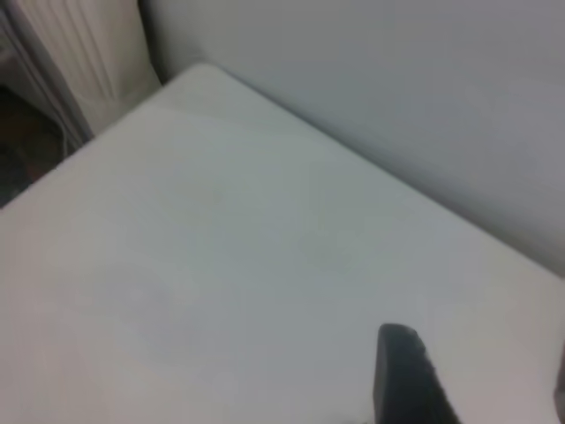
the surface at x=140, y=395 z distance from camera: 24.4 inches
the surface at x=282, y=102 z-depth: 32.0 inches
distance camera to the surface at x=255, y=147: 31.3 inches
